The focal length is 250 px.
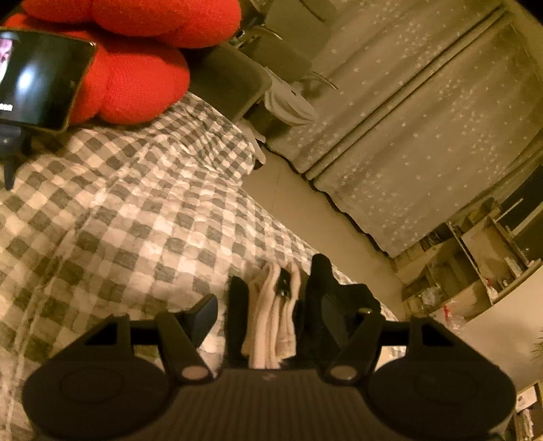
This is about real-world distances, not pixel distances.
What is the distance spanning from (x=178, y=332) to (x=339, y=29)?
71.58 inches

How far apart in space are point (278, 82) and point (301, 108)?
0.172 metres

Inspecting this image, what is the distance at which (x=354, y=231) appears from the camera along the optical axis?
6.486 ft

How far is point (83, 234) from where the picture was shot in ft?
0.514

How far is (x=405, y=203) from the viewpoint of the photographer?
5.981 feet

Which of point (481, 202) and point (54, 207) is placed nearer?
point (54, 207)

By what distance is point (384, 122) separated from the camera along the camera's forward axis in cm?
146.6

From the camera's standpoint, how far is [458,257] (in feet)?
6.095

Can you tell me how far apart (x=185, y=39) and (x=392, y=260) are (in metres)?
2.441

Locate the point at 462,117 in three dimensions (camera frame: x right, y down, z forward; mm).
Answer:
(1458, -921, 1321)

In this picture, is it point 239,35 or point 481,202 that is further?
point 481,202

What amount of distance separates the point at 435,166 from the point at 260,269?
1.951m

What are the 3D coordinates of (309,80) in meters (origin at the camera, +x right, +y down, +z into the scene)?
(0.266, -1.038, 1.413)

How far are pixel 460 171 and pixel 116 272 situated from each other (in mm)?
2273

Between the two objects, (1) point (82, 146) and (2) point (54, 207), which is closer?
(2) point (54, 207)

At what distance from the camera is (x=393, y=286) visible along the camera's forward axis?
1951 millimetres

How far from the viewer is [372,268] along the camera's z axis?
1806 millimetres

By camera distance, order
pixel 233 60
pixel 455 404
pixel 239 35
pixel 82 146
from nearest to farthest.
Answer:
pixel 455 404
pixel 82 146
pixel 233 60
pixel 239 35

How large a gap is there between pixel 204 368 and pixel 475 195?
2.520 m

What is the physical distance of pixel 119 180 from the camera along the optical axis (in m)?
0.208

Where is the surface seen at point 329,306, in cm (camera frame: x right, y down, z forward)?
(3.0, 3.3, 12.2)

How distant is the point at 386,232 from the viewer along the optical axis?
6.575ft

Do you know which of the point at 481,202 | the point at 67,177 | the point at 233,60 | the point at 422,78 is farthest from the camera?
the point at 481,202
